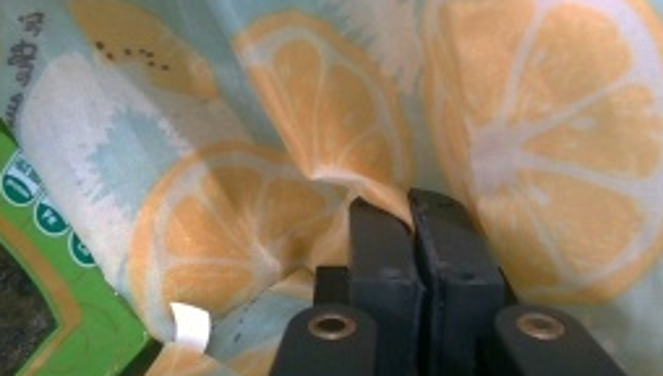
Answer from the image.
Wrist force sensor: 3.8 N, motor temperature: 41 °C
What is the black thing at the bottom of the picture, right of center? The robot's gripper
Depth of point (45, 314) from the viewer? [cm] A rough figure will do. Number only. 10
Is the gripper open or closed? Closed, or nearly closed
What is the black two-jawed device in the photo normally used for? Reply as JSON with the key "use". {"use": "gripping and holding objects"}
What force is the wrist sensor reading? 3.8 N
